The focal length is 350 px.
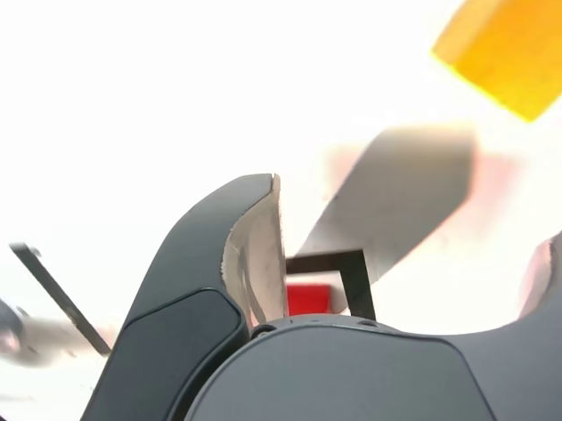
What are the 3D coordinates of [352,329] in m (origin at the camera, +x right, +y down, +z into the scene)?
(0.012, 0.021, 0.060)

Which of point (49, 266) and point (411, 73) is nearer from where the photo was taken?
point (411, 73)

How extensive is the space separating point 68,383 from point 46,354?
0.181 ft

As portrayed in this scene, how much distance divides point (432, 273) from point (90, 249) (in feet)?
0.84

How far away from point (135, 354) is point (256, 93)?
15.1 cm

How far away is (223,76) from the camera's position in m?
0.18

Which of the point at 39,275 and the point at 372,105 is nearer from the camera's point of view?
the point at 372,105

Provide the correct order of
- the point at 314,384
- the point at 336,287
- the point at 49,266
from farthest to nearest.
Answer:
the point at 49,266 > the point at 336,287 > the point at 314,384

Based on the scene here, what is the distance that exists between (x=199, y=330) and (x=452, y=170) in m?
0.17

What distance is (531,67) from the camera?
12.2cm

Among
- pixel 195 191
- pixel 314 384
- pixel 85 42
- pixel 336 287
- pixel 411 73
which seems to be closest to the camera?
pixel 314 384

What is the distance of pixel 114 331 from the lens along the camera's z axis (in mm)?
333

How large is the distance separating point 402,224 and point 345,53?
0.343ft

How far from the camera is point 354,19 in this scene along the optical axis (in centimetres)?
15.7

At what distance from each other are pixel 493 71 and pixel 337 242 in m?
0.13

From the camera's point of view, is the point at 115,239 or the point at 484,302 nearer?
the point at 484,302

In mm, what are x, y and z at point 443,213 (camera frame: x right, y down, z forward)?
(94, 2, 202)

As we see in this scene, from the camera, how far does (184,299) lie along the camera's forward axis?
0.07 metres

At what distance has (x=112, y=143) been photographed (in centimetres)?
21.8

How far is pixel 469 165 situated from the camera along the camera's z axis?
184 mm

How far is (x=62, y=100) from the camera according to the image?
8.16 inches

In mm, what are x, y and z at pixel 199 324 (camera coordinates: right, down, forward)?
(-16, 22, 66)

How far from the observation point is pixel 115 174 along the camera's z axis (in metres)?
0.23
